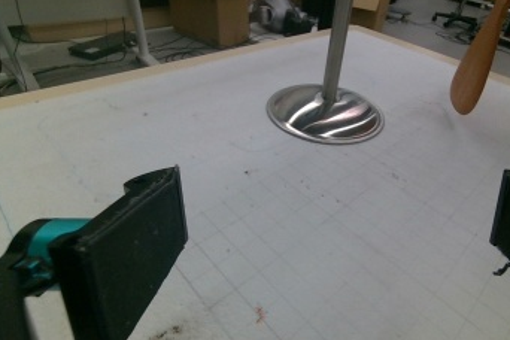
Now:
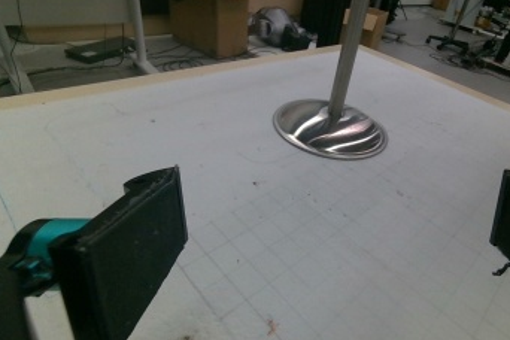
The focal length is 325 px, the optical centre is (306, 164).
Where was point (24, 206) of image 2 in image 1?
[18, 204]
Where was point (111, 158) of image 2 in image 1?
[103, 153]
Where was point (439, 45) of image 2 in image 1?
[445, 22]
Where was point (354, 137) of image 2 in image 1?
[349, 122]
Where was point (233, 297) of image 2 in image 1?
[222, 286]
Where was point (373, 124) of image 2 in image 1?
[370, 107]
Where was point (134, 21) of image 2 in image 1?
[134, 14]
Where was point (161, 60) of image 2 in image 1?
[164, 53]
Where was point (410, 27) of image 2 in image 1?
[416, 5]
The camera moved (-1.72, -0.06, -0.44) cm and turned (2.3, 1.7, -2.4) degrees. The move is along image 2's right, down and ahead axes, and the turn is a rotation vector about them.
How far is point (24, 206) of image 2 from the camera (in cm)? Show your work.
Same point in image 1: (18, 204)
Lens distortion: small
With the camera's turn undone = (18, 204) rotated by (-2.3, -1.7, 2.4) degrees = (-3, 206)
Shift in x = -3 - 24 = -27 px
Pixels from centre = -3 - 306 = -309 px
Depth = (focal length * move right - pixels from centre * move ahead) / shift = (325 * (-1.72) - (-309) * (-0.44)) / (-27) = (-559 - 135.96) / (-27) = -694.96 / (-27) = 25.7 cm
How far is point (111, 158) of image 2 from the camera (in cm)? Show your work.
Same point in image 1: (103, 153)
Lens distortion: small
With the camera's turn undone = (103, 153) rotated by (-2.3, -1.7, 2.4) degrees = (90, 157)
Shift in x = 90 - 111 = -21 px
Pixels from centre = 90 - 306 = -216 px
Depth = (focal length * move right - pixels from centre * move ahead) / shift = (325 * (-1.72) - (-216) * (-0.44)) / (-21) = (-559 - 95.04) / (-21) = -654.04 / (-21) = 31.1 cm
